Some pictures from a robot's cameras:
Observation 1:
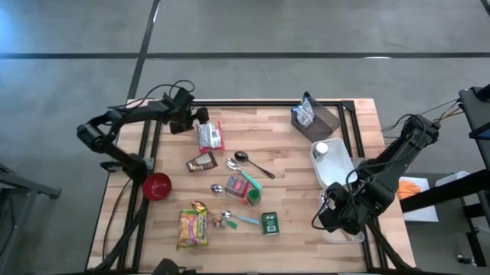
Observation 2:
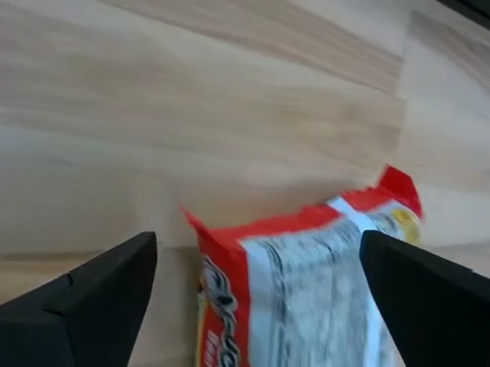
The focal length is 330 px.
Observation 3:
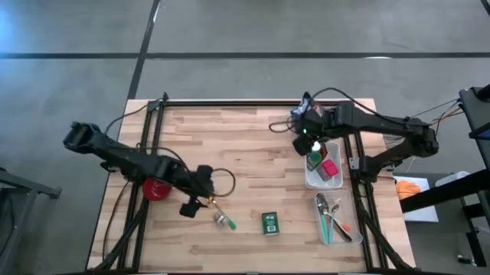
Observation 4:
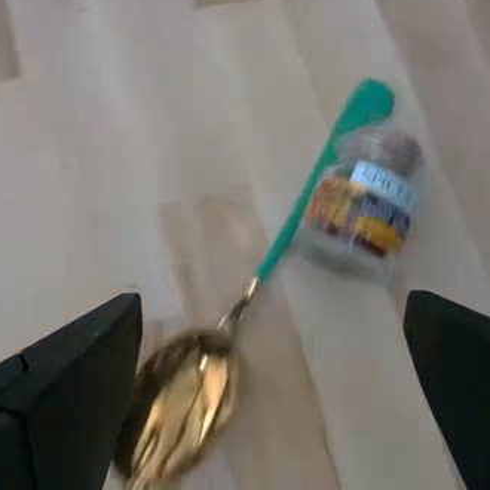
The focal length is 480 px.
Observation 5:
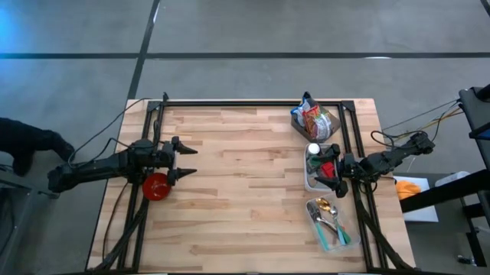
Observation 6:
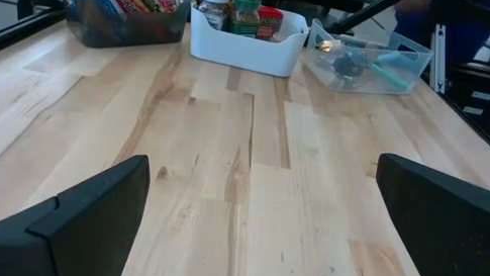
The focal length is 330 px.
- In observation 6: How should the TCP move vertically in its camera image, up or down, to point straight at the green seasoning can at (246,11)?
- Up
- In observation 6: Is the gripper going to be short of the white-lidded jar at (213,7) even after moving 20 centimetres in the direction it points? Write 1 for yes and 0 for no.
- 1
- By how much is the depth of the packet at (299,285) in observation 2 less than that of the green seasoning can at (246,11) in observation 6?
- 41.5 centimetres
